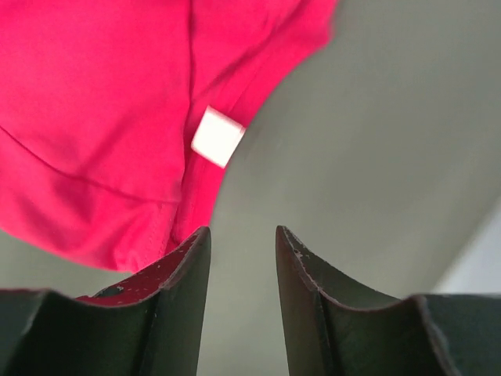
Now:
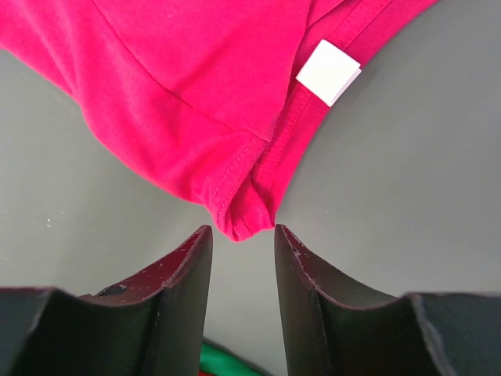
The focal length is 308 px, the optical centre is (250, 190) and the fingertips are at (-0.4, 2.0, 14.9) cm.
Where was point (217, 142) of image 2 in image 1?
[129, 213]
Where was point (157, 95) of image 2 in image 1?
[60, 182]
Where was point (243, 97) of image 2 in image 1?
[145, 168]
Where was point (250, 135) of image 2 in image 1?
[159, 203]
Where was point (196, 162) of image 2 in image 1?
[115, 236]
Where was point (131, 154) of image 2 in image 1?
[44, 240]
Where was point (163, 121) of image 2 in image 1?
[72, 204]
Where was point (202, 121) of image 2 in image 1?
[111, 196]
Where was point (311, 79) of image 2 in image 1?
[203, 144]
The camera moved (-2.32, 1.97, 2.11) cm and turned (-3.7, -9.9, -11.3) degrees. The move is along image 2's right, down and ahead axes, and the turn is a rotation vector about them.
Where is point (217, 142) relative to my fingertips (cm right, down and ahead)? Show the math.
Match in image 1: (129, 213)
Lens distortion: small
With the camera's turn undone = (129, 213) rotated by (3.7, 9.9, 11.3) degrees = (187, 175)
Shift in y = 175 - 142 = 33 px
Pixels from centre = 175 - 190 = -15 px
Depth = (focal length · move down - pixels from centre · move ahead) / shift = (308 · 1.97 - (-15) · 2.11) / 33 = (606.76 - (-31.65)) / 33 = 638.41 / 33 = 19.3 cm
Right of the camera = (x - centre x) · depth / focal length = (217 - 250) · 19.3 / 308 = -2.1 cm
Down from the camera = (y - centre y) · depth / focal length = (142 - 190) · 19.3 / 308 = -3.0 cm
From the fingertips = (right, down, depth) - fingertips = (-2.1, -3.0, 19.3) - (-0.4, 2.0, 14.9) = (-1.7, -5.0, 4.4) cm
Between the fingers? no
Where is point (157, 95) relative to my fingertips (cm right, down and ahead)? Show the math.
Match in image 1: (60, 182)
Lens distortion: small
With the camera's turn undone = (60, 182) rotated by (3.7, 9.9, 11.3) degrees = (132, 134)
Shift in y = 134 - 95 = 39 px
Pixels from centre = 134 - 190 = -56 px
Depth = (focal length · move down - pixels from centre · move ahead) / shift = (308 · 1.97 - (-56) · 2.11) / 39 = (606.76 - (-118.16)) / 39 = 724.92 / 39 = 18.6 cm
Right of the camera = (x - centre x) · depth / focal length = (157 - 250) · 18.6 / 308 = -5.6 cm
Down from the camera = (y - centre y) · depth / focal length = (95 - 190) · 18.6 / 308 = -5.7 cm
From the fingertips = (right, down, depth) - fingertips = (-5.6, -5.7, 18.6) - (-0.4, 2.0, 14.9) = (-5.2, -7.7, 3.7) cm
Between the fingers? no
